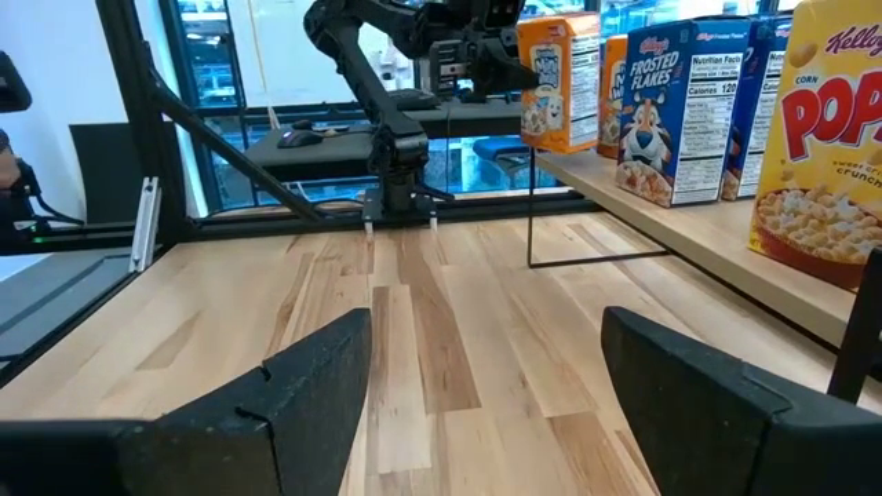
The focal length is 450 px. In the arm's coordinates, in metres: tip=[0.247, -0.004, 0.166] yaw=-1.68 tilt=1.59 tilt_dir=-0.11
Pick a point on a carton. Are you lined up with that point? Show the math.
Carton: at (769, 28)
Going straight down, the gripper lands: below the picture
Gap right in the picture: about 0.197 m
Gap up in the picture: about 0.220 m
Picture right, in the arm's axes = (cos(yaw), sin(yaw)) = (cos(-1.68), sin(-1.68)) = (-0.109, -0.994)
Picture up, in the arm's axes = (-sin(yaw), cos(yaw)) = (0.994, -0.109)
Move = gap right * picture right + gap up * picture up = 0.197 * (-0.109, -0.994) + 0.220 * (0.994, -0.109) = (0.197, -0.220) m
New position = tip + move = (0.247, -0.004) + (0.197, -0.220) = (0.444, -0.224) m
Length of the move = sqrt(0.197^2 + (-0.220)^2) = 0.295 m
Lined up (within 0.02 m)? 0.295 >= 0.02, so no
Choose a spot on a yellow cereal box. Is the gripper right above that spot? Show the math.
Yellow cereal box: at (816, 226)
Going straight down, the gripper lands: below the picture
Gap right in the picture: about 0.157 m
Gap up in the picture: about 0.099 m
Picture right, in the arm's axes = (cos(yaw), sin(yaw)) = (cos(-1.68), sin(-1.68)) = (-0.109, -0.994)
Picture up, in the arm's axes = (-sin(yaw), cos(yaw)) = (0.994, -0.109)
Move = gap right * picture right + gap up * picture up = 0.157 * (-0.109, -0.994) + 0.099 * (0.994, -0.109) = (0.081, -0.167) m
New position = tip + move = (0.247, -0.004) + (0.081, -0.167) = (0.328, -0.171) m
Length of the move = sqrt(0.081^2 + (-0.167)^2) = 0.186 m
Lined up (within 0.02 m)? 0.186 >= 0.02, so no
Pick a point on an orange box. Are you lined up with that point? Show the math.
Orange box: at (616, 42)
Going straight down, the gripper lands: below the picture
Gap right in the picture: about 0.162 m
Gap up in the picture: about 0.404 m
Picture right, in the arm's axes = (cos(yaw), sin(yaw)) = (cos(-1.68), sin(-1.68)) = (-0.109, -0.994)
Picture up, in the arm's axes = (-sin(yaw), cos(yaw)) = (0.994, -0.109)
Move = gap right * picture right + gap up * picture up = 0.162 * (-0.109, -0.994) + 0.404 * (0.994, -0.109) = (0.384, -0.205) m
New position = tip + move = (0.247, -0.004) + (0.384, -0.205) = (0.631, -0.209) m
Length of the move = sqrt(0.384^2 + (-0.205)^2) = 0.435 m
Lined up (within 0.02 m)? 0.435 >= 0.02, so no
